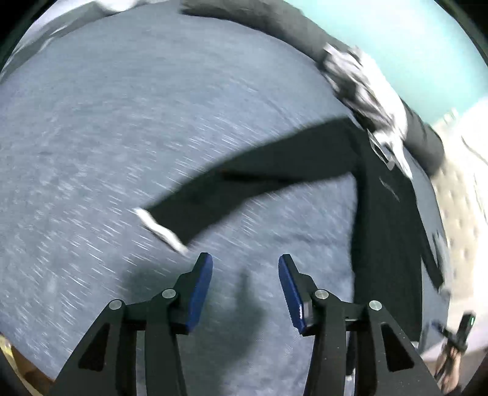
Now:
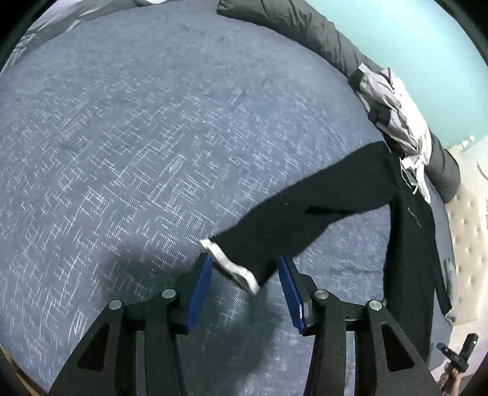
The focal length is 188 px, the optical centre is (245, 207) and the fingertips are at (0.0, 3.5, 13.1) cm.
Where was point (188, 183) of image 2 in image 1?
[132, 169]
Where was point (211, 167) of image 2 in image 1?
[151, 154]
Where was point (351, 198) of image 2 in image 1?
[297, 168]
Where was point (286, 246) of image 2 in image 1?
[217, 214]
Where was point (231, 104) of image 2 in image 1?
[176, 99]
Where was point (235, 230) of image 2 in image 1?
[168, 201]
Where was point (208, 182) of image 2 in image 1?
[148, 166]
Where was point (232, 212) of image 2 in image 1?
[167, 187]
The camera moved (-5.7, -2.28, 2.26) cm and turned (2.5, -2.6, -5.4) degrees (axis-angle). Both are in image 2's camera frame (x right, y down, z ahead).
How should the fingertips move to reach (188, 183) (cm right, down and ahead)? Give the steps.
In image 1: (132, 169)
Lens distortion: too large to triangulate
Depth by eye ≈ 15.0 cm
Right of the camera ≈ -4.7 cm
Down from the camera ≈ -1.9 cm
Offset = (right, down, depth) − fingertips = (-4.7, -1.9, 15.0) − (0.0, 3.5, 13.1) = (-4.7, -5.4, 1.9) cm
Between the fingers? no
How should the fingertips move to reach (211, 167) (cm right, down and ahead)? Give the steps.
In image 1: (151, 154)
Lens distortion: too large to triangulate
Depth by eye ≈ 16.5 cm
Right of the camera = (x − centre x) × depth / focal length = (211 − 245) × 16.5 / 188 = -3.0 cm
Down from the camera = (y − centre y) × depth / focal length = (167 − 207) × 16.5 / 188 = -3.5 cm
Offset = (right, down, depth) − fingertips = (-3.0, -3.5, 16.5) − (0.0, 3.5, 13.1) = (-3.0, -7.0, 3.4) cm
Between the fingers? no
